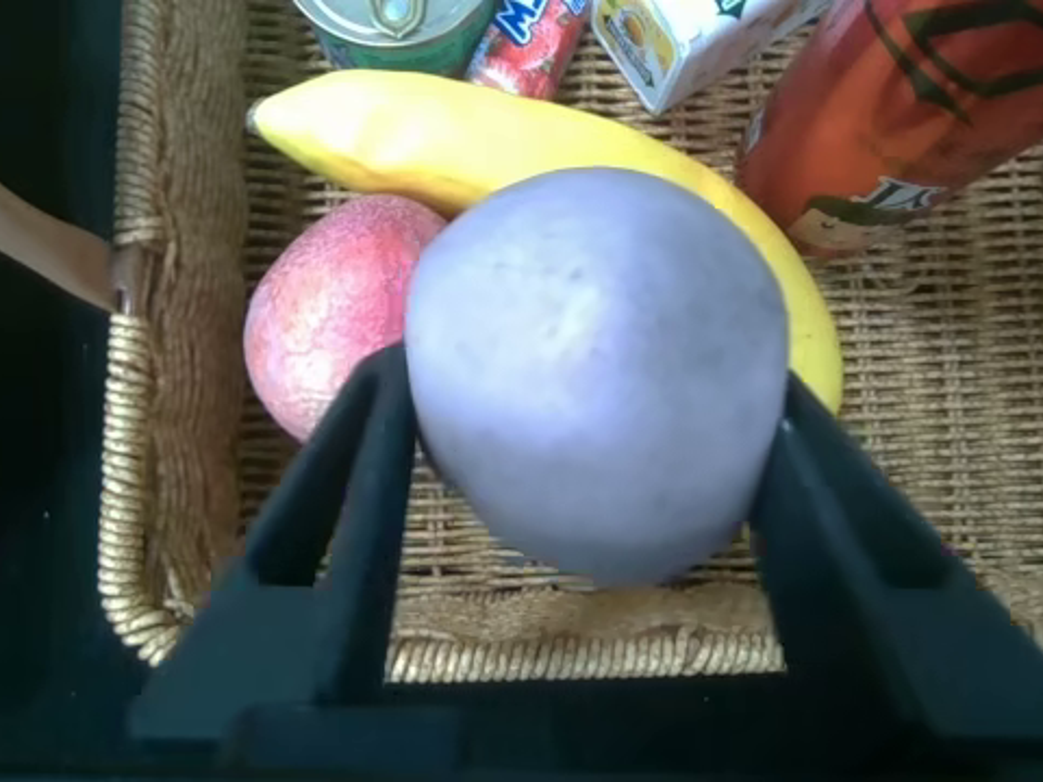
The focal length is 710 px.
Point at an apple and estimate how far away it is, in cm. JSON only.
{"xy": [318, 316], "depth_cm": 16.5}
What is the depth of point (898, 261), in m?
0.24
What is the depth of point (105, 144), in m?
0.24
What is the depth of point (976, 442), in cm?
23.2
